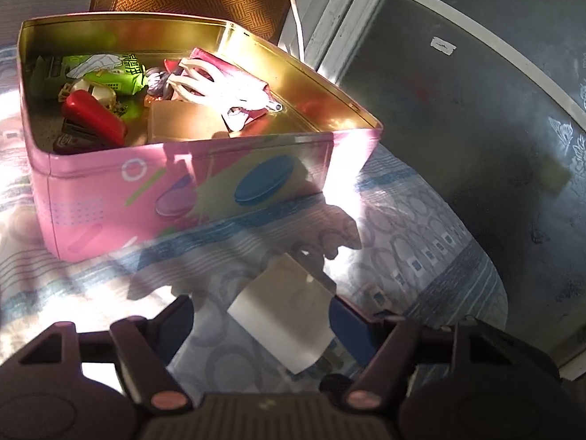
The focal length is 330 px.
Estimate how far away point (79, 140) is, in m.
0.214
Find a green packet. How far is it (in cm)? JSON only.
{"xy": [104, 73], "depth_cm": 27.9}
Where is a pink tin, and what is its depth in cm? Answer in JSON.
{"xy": [193, 195], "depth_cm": 19.1}
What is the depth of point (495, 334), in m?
0.079
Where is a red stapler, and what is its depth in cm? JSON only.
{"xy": [95, 115], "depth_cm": 20.8}
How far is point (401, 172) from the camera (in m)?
0.405
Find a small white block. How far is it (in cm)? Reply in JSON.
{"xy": [281, 322], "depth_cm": 16.3}
